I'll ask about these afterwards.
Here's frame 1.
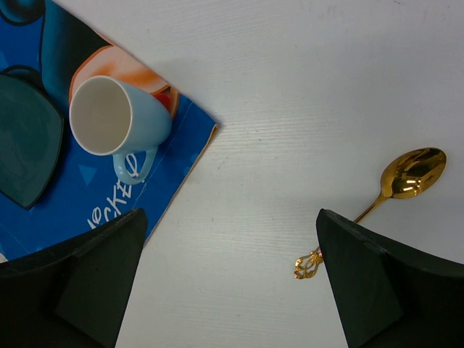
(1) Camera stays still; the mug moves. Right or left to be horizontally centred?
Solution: right
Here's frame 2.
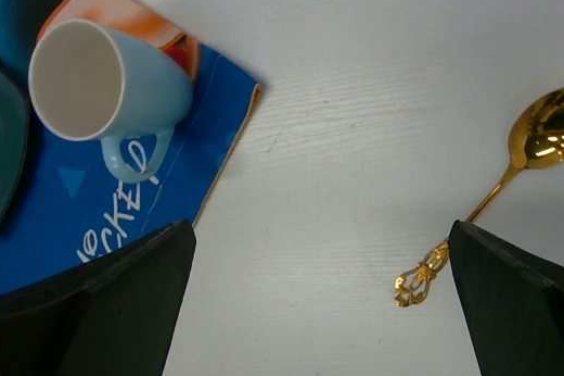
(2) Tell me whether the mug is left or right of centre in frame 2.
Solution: left
